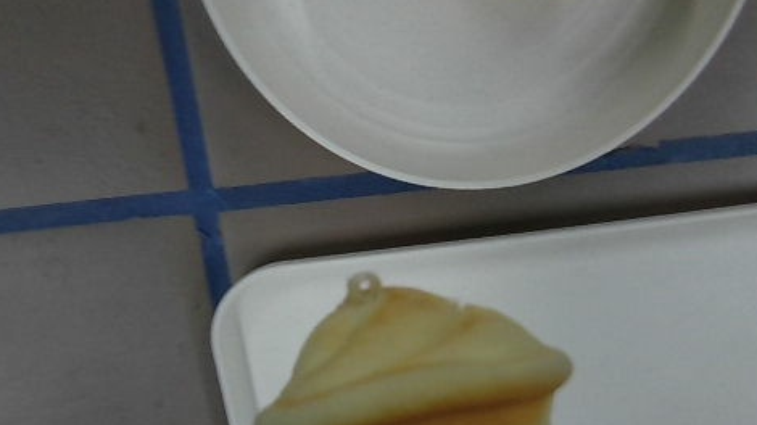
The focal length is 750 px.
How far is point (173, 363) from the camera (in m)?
0.343
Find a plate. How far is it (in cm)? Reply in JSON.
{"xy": [442, 74], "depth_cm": 29.5}
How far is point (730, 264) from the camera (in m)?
0.330
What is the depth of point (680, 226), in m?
0.322
